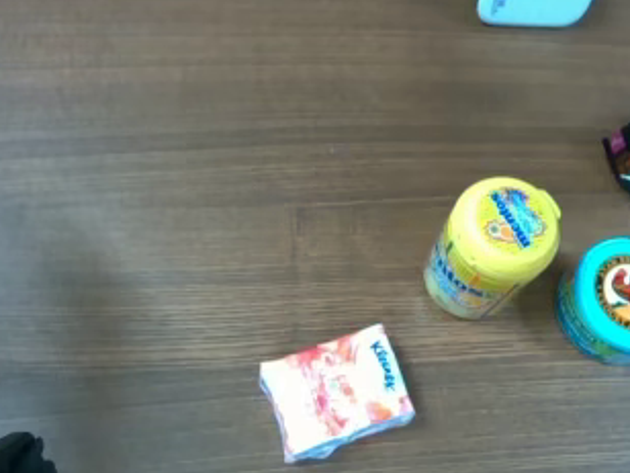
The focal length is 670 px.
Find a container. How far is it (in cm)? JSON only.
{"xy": [498, 240], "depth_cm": 33.2}
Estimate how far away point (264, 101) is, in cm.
45.4
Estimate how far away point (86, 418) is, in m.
0.355
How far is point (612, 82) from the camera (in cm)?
50.9
